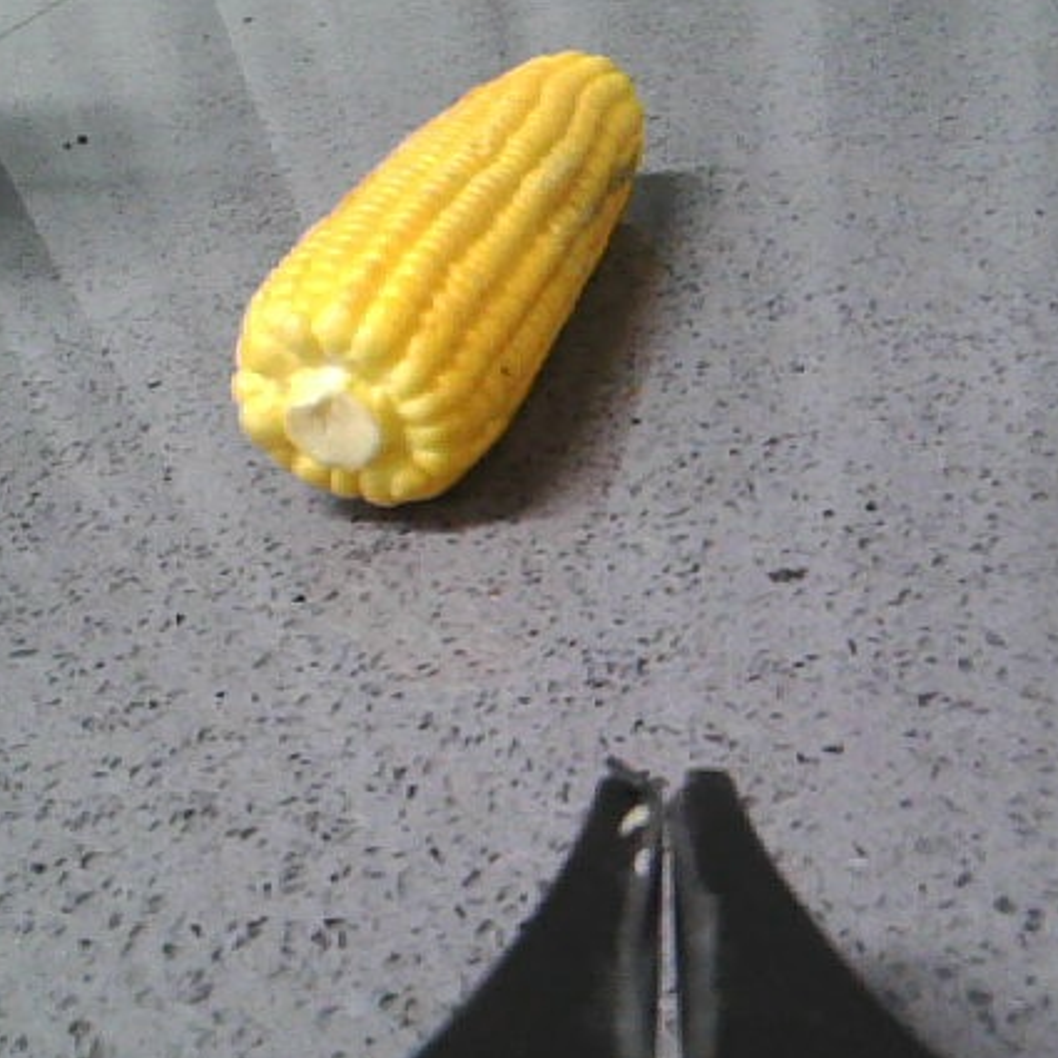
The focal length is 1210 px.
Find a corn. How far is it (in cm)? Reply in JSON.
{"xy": [397, 339], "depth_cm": 20.3}
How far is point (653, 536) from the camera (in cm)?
21.6
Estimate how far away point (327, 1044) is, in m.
0.149
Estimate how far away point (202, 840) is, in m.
0.176
